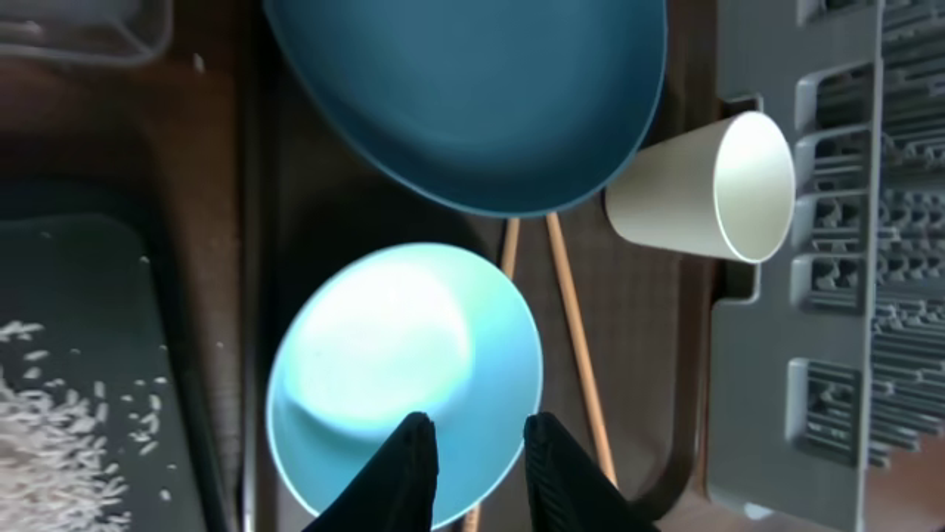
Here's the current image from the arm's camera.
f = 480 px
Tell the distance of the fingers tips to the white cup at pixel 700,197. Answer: approximately 18.8 cm
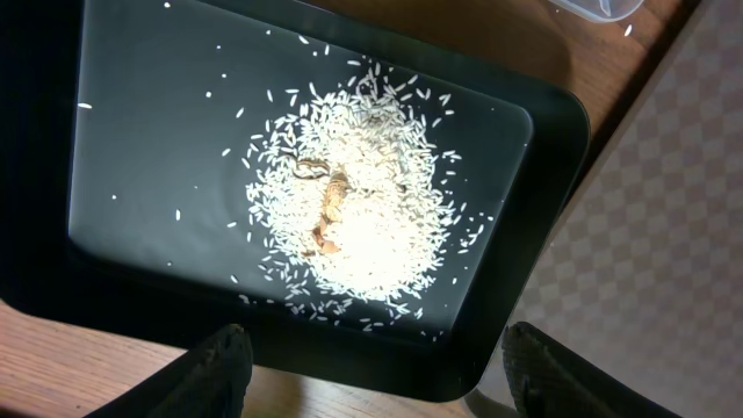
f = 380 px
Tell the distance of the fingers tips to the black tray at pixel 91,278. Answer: approximately 21.8 cm
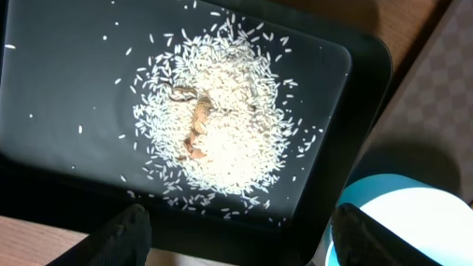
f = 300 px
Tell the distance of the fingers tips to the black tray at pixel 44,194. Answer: approximately 20.8 cm
